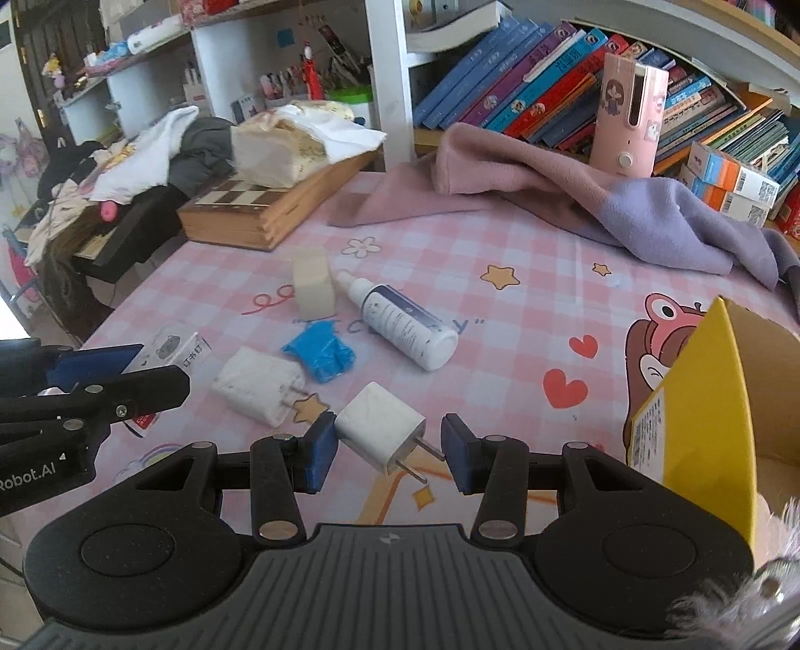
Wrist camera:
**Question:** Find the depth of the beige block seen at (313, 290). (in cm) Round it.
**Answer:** 29 centimeters

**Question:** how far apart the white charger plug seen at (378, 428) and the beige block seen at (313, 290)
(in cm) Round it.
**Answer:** 18 centimeters

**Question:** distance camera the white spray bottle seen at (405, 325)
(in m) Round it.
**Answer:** 0.26 meters

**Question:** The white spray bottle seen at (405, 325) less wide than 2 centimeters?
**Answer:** No

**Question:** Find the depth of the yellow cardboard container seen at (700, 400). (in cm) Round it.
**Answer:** 13 centimeters

